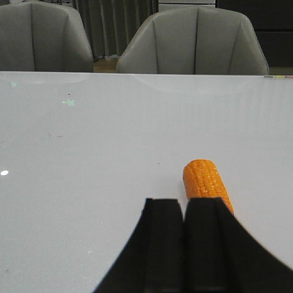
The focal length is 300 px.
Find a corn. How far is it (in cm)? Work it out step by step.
Location: (205, 179)
Opposite edges: (187, 195), (223, 183)
Size in pixels = √((223 - 187)² + (195 - 183)²) = 38 px
Real size ≈ 4.6 cm
Depth = focal length · real size / size in pixels = 300 · 4.6 / 38 = 36.3 cm
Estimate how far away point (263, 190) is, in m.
0.405
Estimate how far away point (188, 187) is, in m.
0.366
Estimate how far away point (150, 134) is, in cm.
54.2
